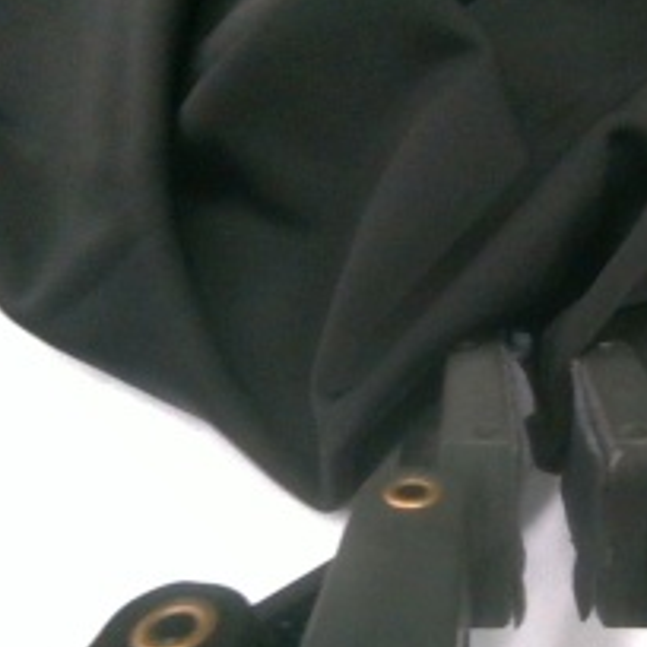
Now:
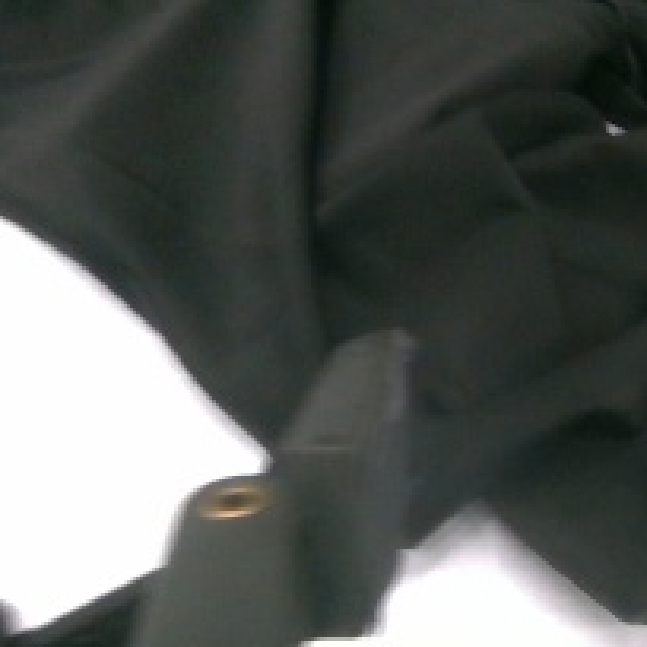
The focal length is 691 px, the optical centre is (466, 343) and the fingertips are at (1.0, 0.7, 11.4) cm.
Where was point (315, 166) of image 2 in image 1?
[189, 48]
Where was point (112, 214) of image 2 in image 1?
out of view
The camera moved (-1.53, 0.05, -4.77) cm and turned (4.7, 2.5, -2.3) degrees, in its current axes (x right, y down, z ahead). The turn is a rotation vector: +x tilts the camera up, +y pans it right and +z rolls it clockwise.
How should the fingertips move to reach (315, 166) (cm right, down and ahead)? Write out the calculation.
Match in image 1: (189, 48)
Lens distortion: small
With the camera's turn undone = (189, 48) rotated by (-4.7, -2.5, 2.3) degrees = (174, 97)
Shift in x = 174 - 315 = -141 px
Pixels from centre = 174 - 466 = -292 px
Depth = (focal length · move right - pixels from centre · move ahead) / shift = (691 · (-1.53) - (-292) · (-4.77)) / (-141) = (-1057.23 - 1392.84) / (-141) = -2450.07 / (-141) = 17.4 cm
Right of the camera = (x - centre x) · depth / focal length = (315 - 466) · 17.4 / 691 = -3.8 cm
Down from the camera = (y - centre y) · depth / focal length = (166 - 343) · 17.4 / 691 = -4.5 cm
Offset = (right, down, depth) - fingertips = (-3.8, -4.5, 17.4) - (1.0, 0.7, 11.4) = (-4.8, -5.2, 6.0) cm
Would closing now pinch that exact spot? no
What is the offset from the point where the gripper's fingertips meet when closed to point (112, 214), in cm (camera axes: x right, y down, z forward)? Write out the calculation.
Match in image 1: out of view, so can't triangulate
Depth by eye ≈ 16.3 cm
Right of the camera = (x - centre x) · depth / focal length = (112 - 466) · 16.3 / 691 = -8.4 cm
Down from the camera = (y - centre y) · depth / focal length = (214 - 343) · 16.3 / 691 = -3.0 cm
Offset = (right, down, depth) - fingertips = (-8.4, -3.0, 16.3) - (1.0, 0.7, 11.4) = (-9.4, -3.7, 4.9) cm
Would closing now pinch that exact spot? no
